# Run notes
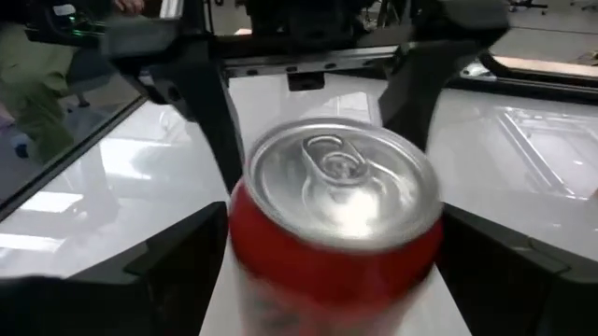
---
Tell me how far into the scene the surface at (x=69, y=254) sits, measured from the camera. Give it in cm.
19.6
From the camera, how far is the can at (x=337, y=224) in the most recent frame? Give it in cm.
7.1
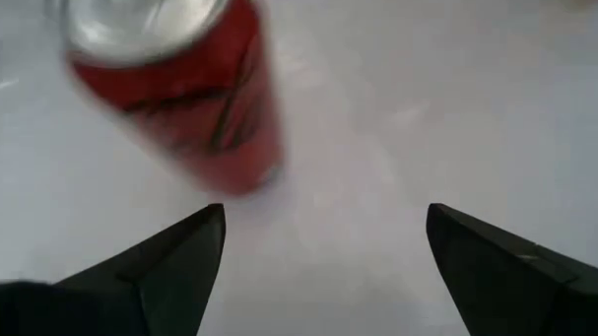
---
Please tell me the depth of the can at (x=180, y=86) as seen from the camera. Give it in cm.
9.7
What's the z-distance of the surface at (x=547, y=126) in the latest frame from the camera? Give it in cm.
20.7
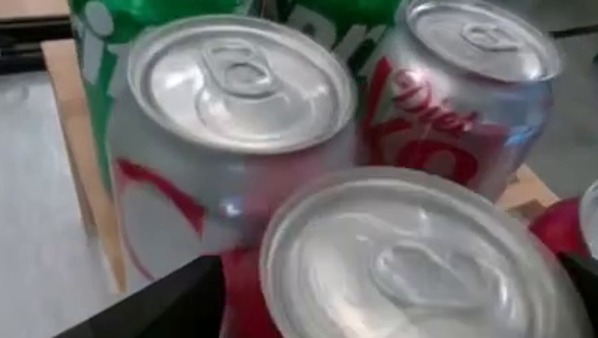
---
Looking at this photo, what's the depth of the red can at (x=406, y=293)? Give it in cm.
8.5
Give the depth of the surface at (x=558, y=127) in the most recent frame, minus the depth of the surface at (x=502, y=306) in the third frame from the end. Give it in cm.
202.5
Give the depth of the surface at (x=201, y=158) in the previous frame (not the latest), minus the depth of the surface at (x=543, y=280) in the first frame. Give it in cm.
7.1
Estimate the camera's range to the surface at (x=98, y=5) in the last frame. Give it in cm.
16.0
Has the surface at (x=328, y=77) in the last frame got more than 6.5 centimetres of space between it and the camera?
yes
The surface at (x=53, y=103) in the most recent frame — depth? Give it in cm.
52.0
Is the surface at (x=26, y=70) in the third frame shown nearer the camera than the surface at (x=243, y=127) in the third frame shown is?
no
